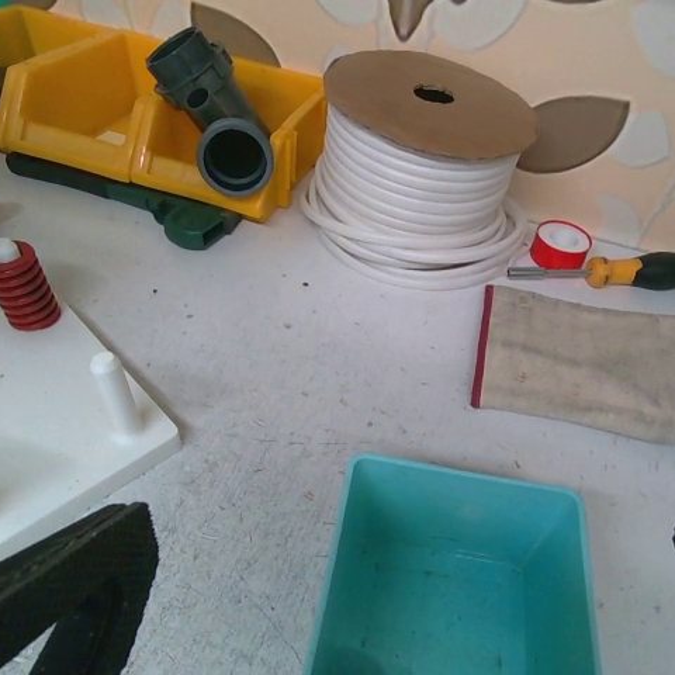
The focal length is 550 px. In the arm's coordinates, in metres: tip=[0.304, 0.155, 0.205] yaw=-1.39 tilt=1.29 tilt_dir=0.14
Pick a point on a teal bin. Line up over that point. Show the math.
Teal bin: pixel (459, 568)
Going straight down, the gripper lands: below the image
Error right in the image ≈ 0.053 m
Error up in the image ≈ 0.078 m
Image right, in the arm's axes = (cos(yaw), sin(yaw)) = (cos(-1.39), sin(-1.39)) = (0.180, -0.984)
Image up, in the arm's axes = (-sin(yaw), cos(yaw)) = (0.984, 0.180)
Move = error right × image right + error up × image up = 0.053 × (0.180, -0.984) + 0.078 × (0.984, 0.180) = (0.086, -0.038) m
New position = tip + move = (0.304, 0.155) + (0.086, -0.038) = (0.390, 0.117) m
Length of the move = √(0.086² + (-0.038)²) = 0.094 m
Lined up before moving (within 0.02 m)? 0.094 ≥ 0.02, so no
